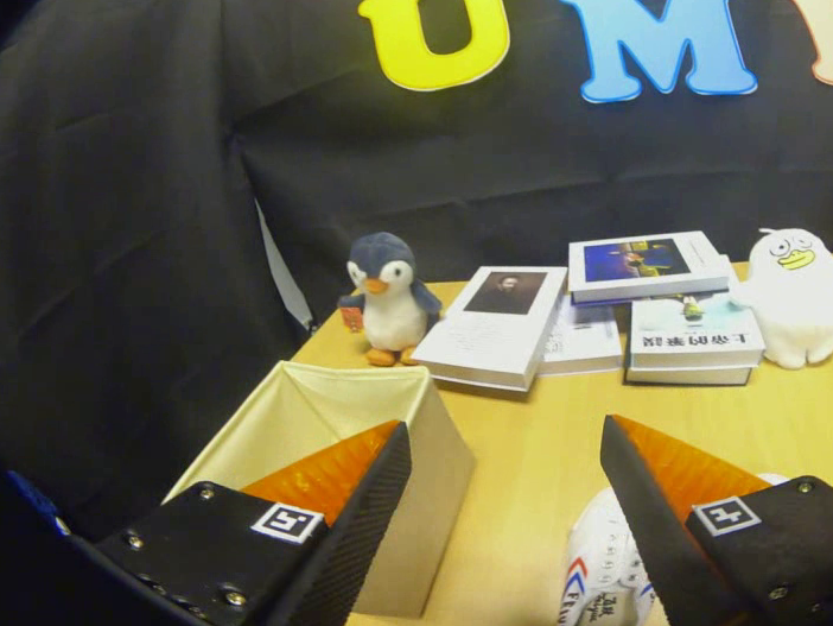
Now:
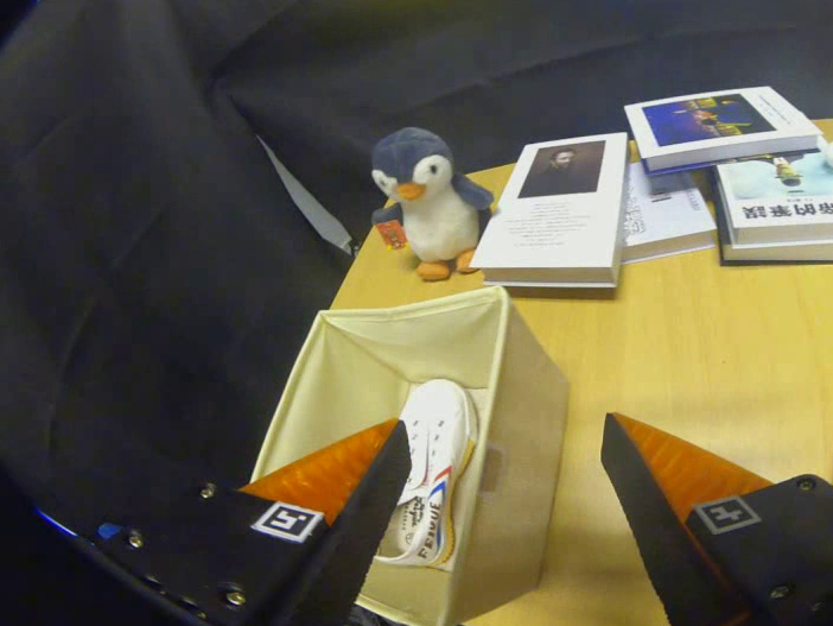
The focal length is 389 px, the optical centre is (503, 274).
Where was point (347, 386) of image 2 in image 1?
[286, 430]
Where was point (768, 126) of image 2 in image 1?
[685, 269]
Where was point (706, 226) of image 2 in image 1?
[615, 351]
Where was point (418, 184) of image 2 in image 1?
[383, 282]
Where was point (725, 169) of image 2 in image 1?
[639, 305]
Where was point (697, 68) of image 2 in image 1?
[644, 207]
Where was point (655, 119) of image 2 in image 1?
[591, 258]
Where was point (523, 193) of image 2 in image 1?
[468, 306]
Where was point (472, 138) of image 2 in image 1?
[437, 252]
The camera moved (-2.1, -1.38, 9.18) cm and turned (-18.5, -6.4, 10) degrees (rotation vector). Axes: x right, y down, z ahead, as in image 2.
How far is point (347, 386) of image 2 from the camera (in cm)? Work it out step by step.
In image 1: (286, 430)
Lens distortion: too large to triangulate
Depth ≈ 32.5 cm
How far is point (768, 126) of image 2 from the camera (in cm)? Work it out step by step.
In image 1: (685, 269)
Lens distortion: too large to triangulate
Depth ≈ 37.1 cm
